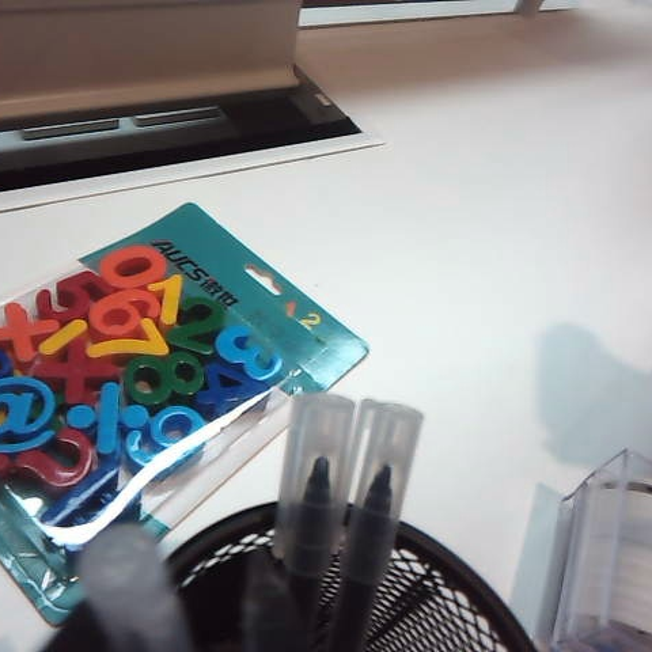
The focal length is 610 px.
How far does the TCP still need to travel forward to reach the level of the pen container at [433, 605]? 2.7 centimeters
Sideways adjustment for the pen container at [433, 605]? Right: 4.9 centimeters
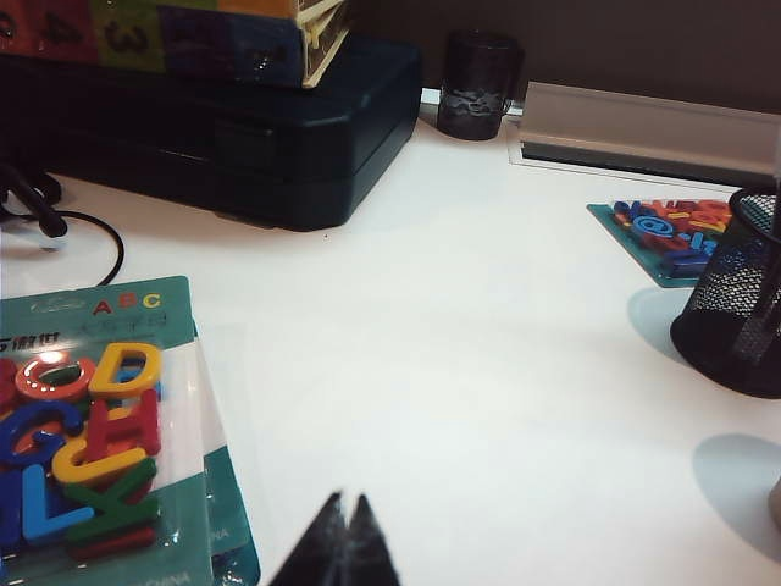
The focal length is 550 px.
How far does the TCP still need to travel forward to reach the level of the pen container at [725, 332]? 21.7 centimeters
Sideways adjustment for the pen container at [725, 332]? Right: 20.1 centimeters
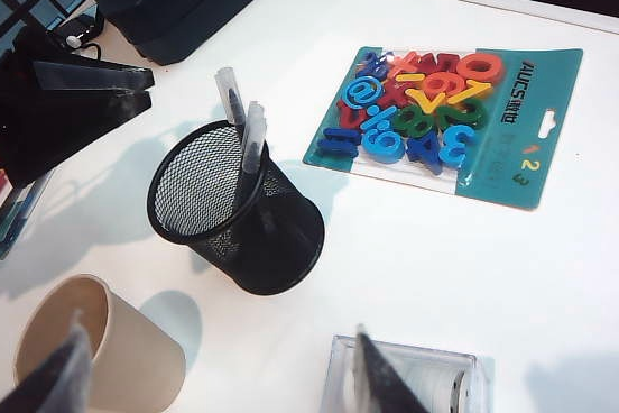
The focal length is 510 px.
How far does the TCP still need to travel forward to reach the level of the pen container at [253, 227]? 17.3 centimeters
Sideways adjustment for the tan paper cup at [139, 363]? Left: 7.2 centimeters
